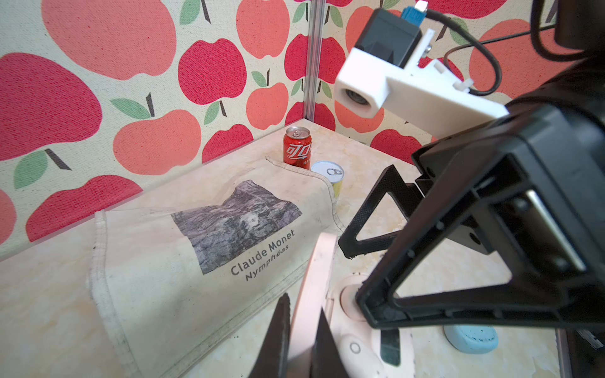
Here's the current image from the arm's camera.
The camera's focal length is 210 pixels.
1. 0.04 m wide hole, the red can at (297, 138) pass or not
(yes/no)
no
